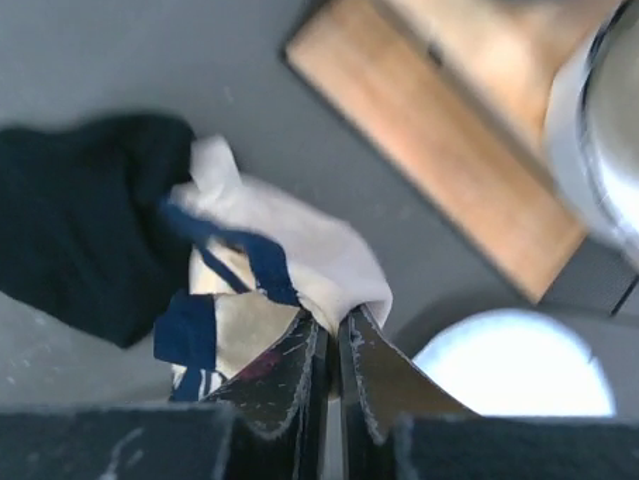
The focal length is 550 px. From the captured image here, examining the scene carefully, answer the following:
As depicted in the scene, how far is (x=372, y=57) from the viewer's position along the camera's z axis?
41.9 cm

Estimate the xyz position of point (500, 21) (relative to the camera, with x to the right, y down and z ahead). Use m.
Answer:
(0.093, -0.112, 0.275)

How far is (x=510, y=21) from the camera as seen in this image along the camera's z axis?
276 mm

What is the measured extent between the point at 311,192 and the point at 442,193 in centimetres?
10.5

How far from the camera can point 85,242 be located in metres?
0.35

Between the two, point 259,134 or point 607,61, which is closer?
point 607,61

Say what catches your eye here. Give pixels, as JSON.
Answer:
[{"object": "underwear", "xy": [301, 237]}]

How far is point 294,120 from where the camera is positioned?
41.8 centimetres

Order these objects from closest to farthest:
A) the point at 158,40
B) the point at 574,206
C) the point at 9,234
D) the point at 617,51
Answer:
the point at 617,51
the point at 574,206
the point at 9,234
the point at 158,40

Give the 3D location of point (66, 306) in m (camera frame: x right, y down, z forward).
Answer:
(-0.162, 0.042, 0.364)

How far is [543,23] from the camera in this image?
0.28 metres

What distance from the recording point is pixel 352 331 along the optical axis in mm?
109

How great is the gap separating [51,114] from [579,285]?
0.44 metres

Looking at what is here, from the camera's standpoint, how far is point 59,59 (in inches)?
14.93

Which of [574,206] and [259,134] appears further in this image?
[259,134]

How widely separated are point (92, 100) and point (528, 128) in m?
0.29

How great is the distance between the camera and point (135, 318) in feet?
1.15

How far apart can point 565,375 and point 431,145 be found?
0.708 feet
